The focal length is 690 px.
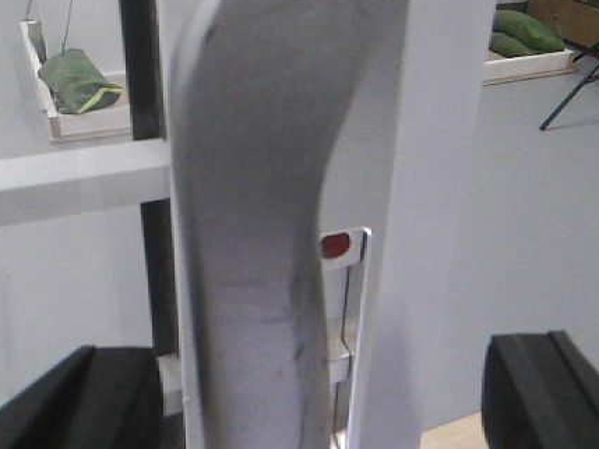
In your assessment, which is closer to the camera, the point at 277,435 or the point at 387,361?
the point at 277,435

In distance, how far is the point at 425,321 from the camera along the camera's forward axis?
271 mm

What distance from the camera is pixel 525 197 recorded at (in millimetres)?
1986

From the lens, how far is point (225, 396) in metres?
0.107

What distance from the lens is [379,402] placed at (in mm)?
275

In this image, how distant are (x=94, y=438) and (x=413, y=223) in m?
0.171

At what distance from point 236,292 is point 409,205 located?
0.500 feet

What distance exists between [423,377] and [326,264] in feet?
0.249

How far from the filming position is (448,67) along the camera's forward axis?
0.224m

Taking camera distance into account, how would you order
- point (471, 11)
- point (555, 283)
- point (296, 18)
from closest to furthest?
point (296, 18) → point (471, 11) → point (555, 283)

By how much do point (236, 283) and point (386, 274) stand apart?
0.160 m

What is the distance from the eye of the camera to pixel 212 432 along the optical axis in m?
0.111

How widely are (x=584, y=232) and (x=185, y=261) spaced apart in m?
1.897

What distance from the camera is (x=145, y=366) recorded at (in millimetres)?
105

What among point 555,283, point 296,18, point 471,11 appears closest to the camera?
point 296,18

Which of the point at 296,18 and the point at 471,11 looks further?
the point at 471,11

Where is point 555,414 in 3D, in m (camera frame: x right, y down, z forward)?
(0.033, 0.025, 0.089)

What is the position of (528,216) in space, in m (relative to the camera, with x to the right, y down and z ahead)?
(0.637, -0.021, 1.898)

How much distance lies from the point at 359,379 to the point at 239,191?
19.4 centimetres

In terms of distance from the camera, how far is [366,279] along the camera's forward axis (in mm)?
252

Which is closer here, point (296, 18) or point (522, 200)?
point (296, 18)

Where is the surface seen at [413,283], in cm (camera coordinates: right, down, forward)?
(4.3, 2.2, 25.9)

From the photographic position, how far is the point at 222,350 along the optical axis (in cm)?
10.3
